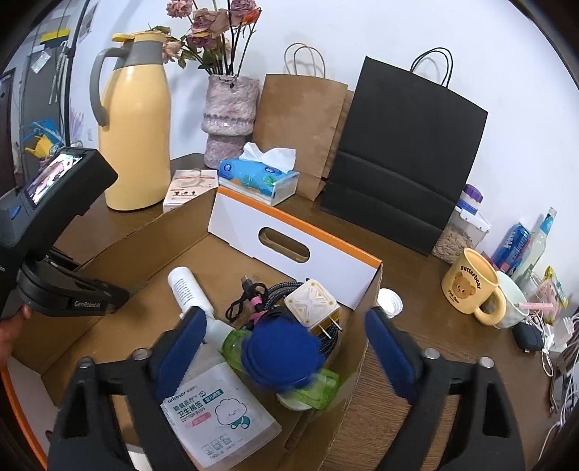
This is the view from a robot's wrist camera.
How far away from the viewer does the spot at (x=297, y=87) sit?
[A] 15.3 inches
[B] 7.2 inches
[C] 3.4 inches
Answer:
A
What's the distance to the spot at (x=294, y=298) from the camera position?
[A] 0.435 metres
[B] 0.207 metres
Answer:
B
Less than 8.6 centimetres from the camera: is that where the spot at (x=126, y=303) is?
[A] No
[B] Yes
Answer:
A
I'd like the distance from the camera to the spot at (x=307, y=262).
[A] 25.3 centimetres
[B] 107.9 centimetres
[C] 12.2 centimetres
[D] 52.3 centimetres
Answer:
A
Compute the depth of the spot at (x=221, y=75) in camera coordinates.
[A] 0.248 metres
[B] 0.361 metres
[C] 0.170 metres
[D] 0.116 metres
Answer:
B
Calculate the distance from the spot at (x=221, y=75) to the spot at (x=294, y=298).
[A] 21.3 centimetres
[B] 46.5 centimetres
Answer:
B
